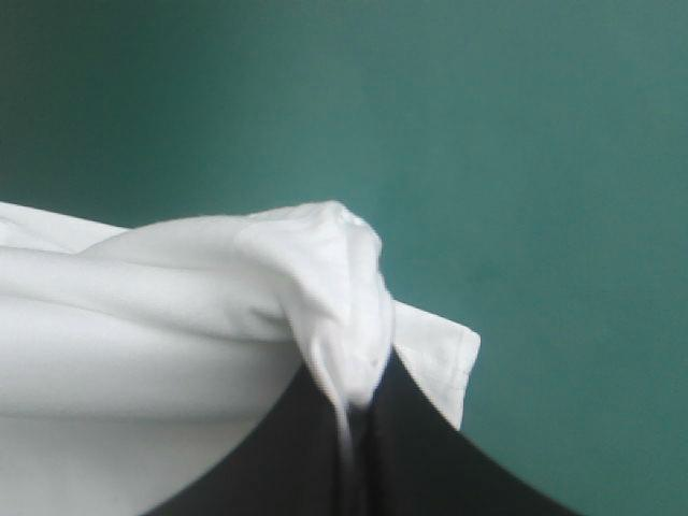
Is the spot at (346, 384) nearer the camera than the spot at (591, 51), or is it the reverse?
the spot at (346, 384)

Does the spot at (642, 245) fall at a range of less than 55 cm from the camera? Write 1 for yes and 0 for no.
1

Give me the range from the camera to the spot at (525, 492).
about 6.3 cm

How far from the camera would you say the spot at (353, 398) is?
about 9.4 cm

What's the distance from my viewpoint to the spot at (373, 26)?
about 25.1 cm

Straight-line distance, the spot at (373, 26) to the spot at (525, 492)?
about 22.7 cm

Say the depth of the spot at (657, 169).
about 25.0 cm

